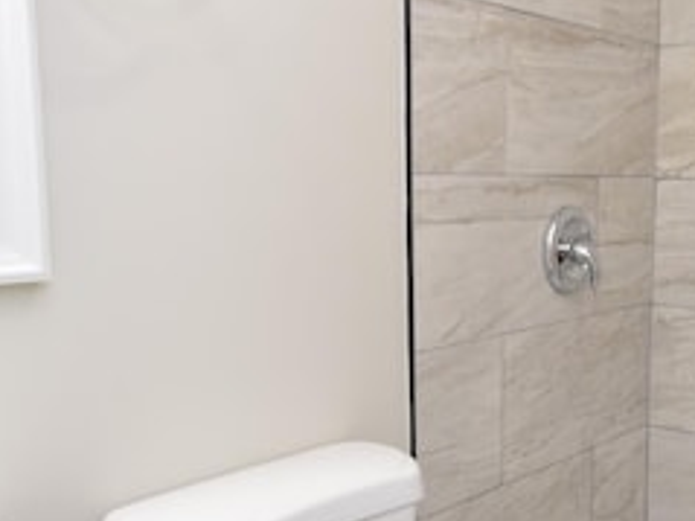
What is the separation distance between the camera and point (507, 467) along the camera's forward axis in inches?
76.0

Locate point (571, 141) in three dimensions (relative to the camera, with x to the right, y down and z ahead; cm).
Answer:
(48, -25, 201)

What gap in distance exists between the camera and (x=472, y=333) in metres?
1.84

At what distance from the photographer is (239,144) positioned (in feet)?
4.81

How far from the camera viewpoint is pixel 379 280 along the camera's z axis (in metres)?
1.67

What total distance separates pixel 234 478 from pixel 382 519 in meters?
0.22

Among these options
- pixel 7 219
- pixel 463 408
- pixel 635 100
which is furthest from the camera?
pixel 635 100

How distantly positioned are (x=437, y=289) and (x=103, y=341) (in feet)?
2.11

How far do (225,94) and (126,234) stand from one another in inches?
9.9

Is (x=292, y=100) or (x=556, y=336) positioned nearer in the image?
(x=292, y=100)

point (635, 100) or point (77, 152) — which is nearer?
point (77, 152)

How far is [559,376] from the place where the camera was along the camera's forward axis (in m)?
2.03

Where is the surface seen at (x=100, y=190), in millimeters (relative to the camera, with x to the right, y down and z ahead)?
(-301, -85, 1322)

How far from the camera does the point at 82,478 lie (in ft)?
4.32

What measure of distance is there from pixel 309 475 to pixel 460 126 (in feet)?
2.35

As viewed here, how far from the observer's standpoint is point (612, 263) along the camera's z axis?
2169 mm

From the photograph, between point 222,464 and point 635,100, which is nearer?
point 222,464

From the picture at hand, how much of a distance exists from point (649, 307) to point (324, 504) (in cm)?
128

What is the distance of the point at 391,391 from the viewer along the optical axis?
67.1 inches

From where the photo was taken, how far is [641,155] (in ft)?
7.32

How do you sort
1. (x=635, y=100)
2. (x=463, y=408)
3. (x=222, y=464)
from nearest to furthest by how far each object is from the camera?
(x=222, y=464)
(x=463, y=408)
(x=635, y=100)

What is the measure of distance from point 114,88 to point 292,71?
295mm

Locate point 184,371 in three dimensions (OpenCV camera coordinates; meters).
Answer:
(-0.22, 0.16, 1.42)
